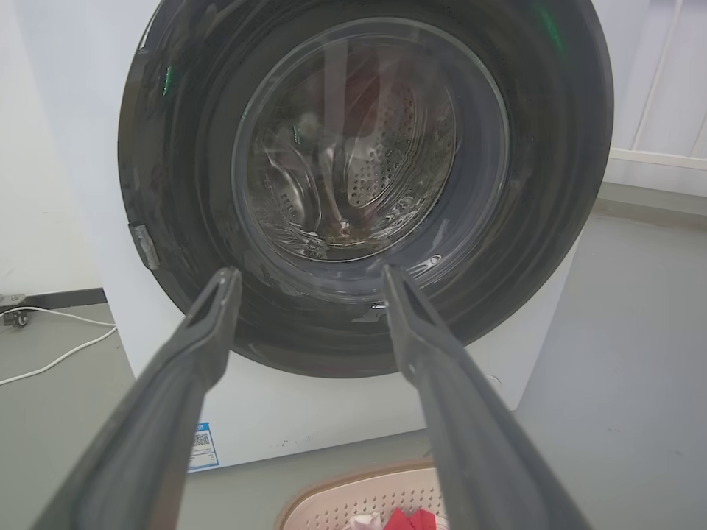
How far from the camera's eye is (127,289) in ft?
1.289

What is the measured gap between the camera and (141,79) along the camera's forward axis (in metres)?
0.281

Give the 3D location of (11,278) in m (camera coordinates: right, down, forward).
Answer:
(-0.994, 0.042, 0.941)

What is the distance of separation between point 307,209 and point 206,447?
0.416 meters

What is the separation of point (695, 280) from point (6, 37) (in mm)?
1954

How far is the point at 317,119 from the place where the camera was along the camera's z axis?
1.285ft

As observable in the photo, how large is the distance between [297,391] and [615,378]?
2.317 ft

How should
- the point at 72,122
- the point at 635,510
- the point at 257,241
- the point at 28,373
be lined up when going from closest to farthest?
the point at 72,122, the point at 257,241, the point at 635,510, the point at 28,373

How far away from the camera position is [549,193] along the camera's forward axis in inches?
16.97

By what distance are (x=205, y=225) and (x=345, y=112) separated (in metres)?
0.197

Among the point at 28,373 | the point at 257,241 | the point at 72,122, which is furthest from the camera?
the point at 28,373

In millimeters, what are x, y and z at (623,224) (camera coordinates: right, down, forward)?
(1072, -161, 1504)

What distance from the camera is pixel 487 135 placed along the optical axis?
1.366 feet

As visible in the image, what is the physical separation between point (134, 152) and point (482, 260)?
409mm

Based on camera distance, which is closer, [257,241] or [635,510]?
[257,241]

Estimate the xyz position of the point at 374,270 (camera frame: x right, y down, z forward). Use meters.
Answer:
(0.027, 0.007, 0.491)

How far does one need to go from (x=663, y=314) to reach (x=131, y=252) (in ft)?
4.137

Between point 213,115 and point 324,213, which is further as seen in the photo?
point 324,213

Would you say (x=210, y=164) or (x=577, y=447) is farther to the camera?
(x=577, y=447)

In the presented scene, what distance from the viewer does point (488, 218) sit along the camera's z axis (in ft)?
1.503

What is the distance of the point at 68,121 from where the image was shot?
29.9cm

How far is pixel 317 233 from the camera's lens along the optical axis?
1.537 feet

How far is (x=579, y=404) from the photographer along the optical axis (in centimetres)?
76.3
